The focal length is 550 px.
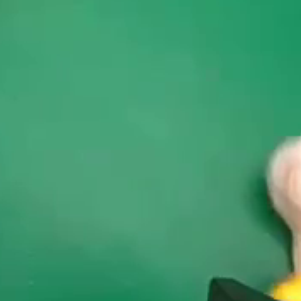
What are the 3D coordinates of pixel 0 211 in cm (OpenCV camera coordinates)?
(-7.9, 3.2, 28.3)

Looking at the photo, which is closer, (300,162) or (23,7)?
(300,162)

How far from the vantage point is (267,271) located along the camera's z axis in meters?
0.28

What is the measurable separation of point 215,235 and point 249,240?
0.64 inches

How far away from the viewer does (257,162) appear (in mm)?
295

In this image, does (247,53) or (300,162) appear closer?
(300,162)

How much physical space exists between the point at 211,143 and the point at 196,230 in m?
0.04

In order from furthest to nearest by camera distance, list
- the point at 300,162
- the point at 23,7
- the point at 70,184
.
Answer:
1. the point at 23,7
2. the point at 70,184
3. the point at 300,162

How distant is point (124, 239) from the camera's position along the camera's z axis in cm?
28.3

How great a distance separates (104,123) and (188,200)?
5.9 centimetres

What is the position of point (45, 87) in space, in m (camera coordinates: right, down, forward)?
(-0.058, -0.034, 0.300)

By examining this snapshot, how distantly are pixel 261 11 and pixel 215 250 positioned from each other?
0.13 meters

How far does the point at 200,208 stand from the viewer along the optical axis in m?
0.29

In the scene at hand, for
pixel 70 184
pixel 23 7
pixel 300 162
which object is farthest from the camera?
pixel 23 7

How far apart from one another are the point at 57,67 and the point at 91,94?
25 millimetres

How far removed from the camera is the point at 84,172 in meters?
0.29

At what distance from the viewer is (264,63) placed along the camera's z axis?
307 millimetres

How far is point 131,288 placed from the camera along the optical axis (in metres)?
0.28

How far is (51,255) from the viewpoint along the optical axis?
0.28 metres

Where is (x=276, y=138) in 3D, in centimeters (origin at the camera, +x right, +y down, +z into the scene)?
(6.1, -0.5, 29.8)

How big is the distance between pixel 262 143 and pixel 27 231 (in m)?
0.13

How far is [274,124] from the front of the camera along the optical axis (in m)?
0.30
